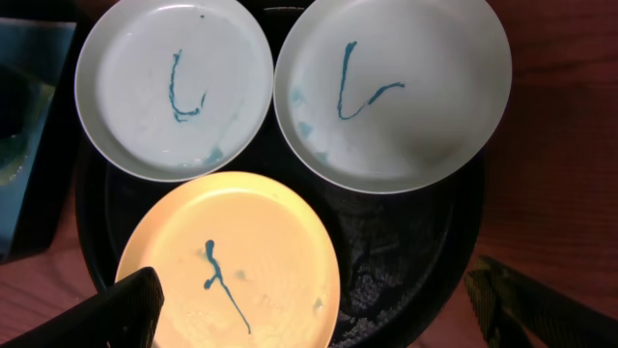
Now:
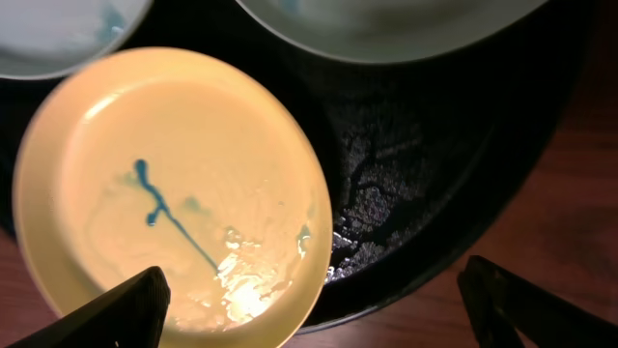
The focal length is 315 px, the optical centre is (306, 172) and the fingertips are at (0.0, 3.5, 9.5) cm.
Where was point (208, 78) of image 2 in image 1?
[268, 193]
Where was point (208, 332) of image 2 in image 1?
out of view
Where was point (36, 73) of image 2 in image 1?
[163, 178]
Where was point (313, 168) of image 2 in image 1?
[329, 254]
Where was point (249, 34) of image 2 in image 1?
[297, 170]
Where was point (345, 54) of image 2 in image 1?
[352, 186]
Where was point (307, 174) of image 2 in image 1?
[325, 259]
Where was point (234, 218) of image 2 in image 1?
[269, 289]
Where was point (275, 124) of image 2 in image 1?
[306, 225]
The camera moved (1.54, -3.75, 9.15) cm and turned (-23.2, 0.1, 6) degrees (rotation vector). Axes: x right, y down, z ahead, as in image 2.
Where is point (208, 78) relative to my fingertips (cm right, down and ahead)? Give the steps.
Match in image 1: (268, 193)
Lens distortion: small
Without the rotation = (268, 193) rotated by (23.2, -0.1, -6) degrees = (261, 66)
Disparity in x = 261 - 208 = 53 px
Pixels from centre = 261 - 306 = -45 px
Depth = (focal length * move right - pixels from centre * move ahead) / disparity = (315 * 1.54 - (-45) * 9.15) / 53 = (485.1 - (-411.75)) / 53 = 896.85 / 53 = 16.9 cm
Right of the camera = (x - centre x) * depth / focal length = (208 - 306) * 16.9 / 315 = -5.3 cm
Down from the camera = (y - centre y) * depth / focal length = (78 - 172) * 16.9 / 315 = -5.0 cm
Offset = (right, down, depth) - fingertips = (-5.3, -5.0, 16.9) - (0.0, 3.5, 9.5) = (-5.3, -8.5, 7.4) cm
Between the fingers? no
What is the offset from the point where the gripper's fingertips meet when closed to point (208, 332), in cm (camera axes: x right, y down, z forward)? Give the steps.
Match in image 1: out of view, so can't triangulate
Depth ≈ 19.7 cm
Right of the camera = (x - centre x) * depth / focal length = (208 - 306) * 19.7 / 315 = -6.1 cm
Down from the camera = (y - centre y) * depth / focal length = (332 - 172) * 19.7 / 315 = 10.0 cm
Offset = (right, down, depth) - fingertips = (-6.1, 10.0, 19.7) - (0.0, 3.5, 9.5) = (-6.1, 6.5, 10.2) cm
Between the fingers? no
